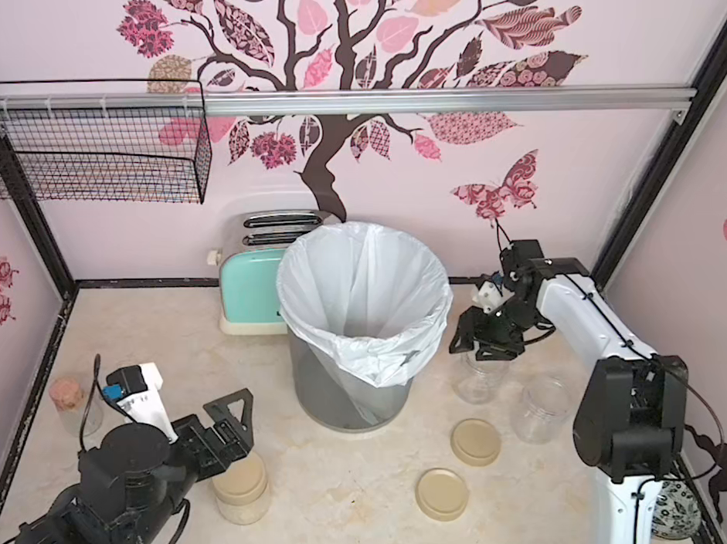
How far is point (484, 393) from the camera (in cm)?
105.6
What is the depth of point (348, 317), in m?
1.019
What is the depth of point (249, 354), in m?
1.116
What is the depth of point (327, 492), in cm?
92.9
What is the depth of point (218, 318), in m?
1.133
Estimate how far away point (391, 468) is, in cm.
96.2
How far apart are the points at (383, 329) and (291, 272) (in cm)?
20.0
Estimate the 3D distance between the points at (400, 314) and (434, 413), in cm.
21.6
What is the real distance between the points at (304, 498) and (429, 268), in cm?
42.6
